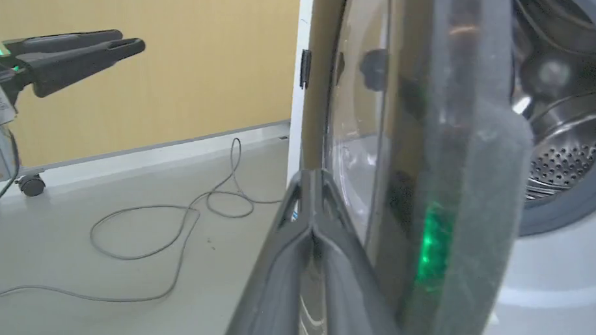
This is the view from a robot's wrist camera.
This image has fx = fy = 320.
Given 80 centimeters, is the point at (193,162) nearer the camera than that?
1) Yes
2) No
2
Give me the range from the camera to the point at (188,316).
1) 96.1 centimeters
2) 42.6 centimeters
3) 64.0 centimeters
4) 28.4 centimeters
3
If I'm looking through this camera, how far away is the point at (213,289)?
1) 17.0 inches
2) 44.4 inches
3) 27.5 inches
3
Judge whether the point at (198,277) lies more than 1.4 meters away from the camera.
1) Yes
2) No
2
